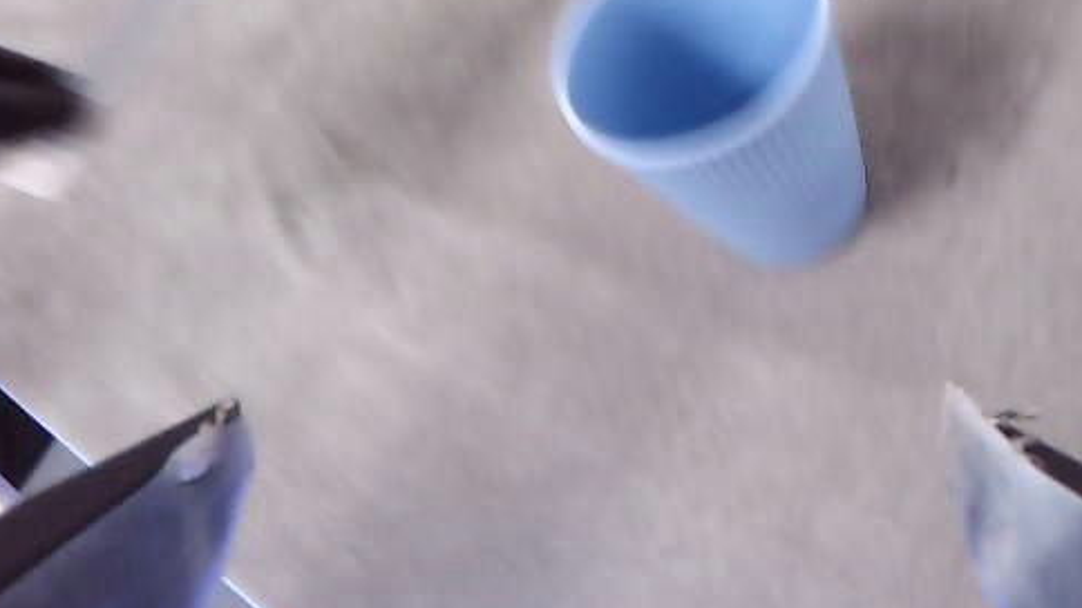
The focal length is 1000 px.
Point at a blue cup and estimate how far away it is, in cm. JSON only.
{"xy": [700, 74], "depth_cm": 34.4}
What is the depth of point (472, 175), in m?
0.444
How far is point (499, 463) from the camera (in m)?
0.375
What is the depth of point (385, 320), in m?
0.429
